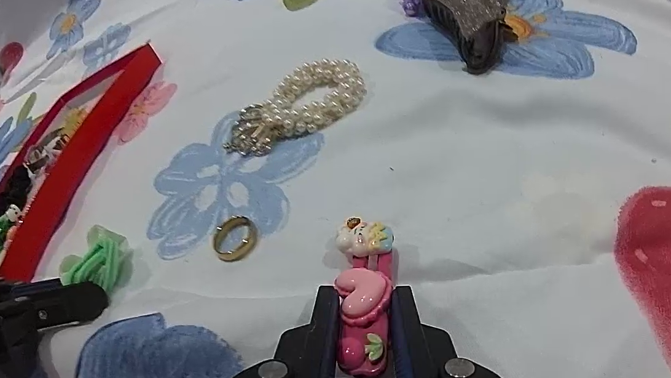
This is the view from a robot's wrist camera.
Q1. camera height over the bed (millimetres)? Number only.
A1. 128

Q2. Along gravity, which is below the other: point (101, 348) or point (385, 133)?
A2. point (385, 133)

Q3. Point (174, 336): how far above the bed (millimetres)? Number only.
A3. 18

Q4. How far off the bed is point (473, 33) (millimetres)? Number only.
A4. 23

